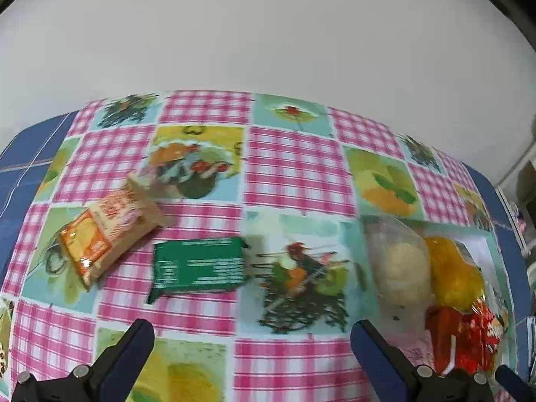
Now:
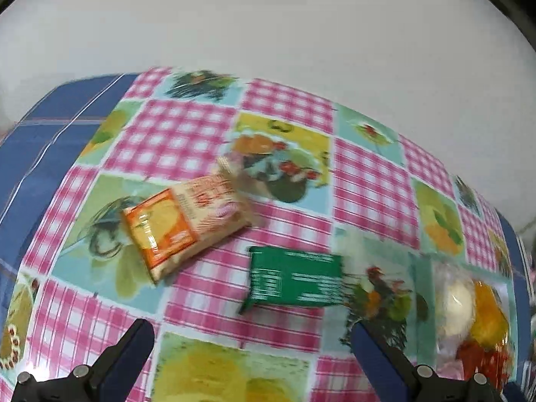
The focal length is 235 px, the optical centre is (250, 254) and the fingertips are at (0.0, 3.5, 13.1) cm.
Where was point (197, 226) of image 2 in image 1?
[109, 234]
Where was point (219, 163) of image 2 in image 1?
[129, 177]
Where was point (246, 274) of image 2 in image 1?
[152, 268]
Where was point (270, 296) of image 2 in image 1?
[167, 283]
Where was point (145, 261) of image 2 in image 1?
[77, 271]
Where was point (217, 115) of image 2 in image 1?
[139, 135]
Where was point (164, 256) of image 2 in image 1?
[88, 264]
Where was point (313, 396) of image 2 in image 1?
[236, 380]
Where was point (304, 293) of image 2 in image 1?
[200, 277]
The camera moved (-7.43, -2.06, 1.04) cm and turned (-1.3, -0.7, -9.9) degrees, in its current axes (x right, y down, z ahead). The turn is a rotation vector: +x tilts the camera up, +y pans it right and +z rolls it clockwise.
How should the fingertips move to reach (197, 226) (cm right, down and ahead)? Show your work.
Match in image 1: (109, 234)
Lens distortion: too large to triangulate
Depth by eye ≈ 16.4 cm
Right of the camera = (x − centre x) × depth / focal length = (197 − 250) × 16.4 / 235 = -3.7 cm
Down from the camera = (y − centre y) × depth / focal length = (226 − 254) × 16.4 / 235 = -2.0 cm
From the fingertips = (right, down, depth) − fingertips = (-3.7, -2.0, 16.4) − (0.0, 3.5, 13.1) = (-3.7, -5.5, 3.3) cm
Between the fingers? no
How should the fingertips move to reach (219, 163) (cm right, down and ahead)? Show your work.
Match in image 1: (129, 177)
Lens distortion: too large to triangulate
Depth by eye ≈ 18.2 cm
Right of the camera ≈ -2.6 cm
Down from the camera ≈ -7.5 cm
From the fingertips = (right, down, depth) − fingertips = (-2.6, -7.5, 18.2) − (0.0, 3.5, 13.1) = (-2.6, -11.0, 5.1) cm
Between the fingers? no
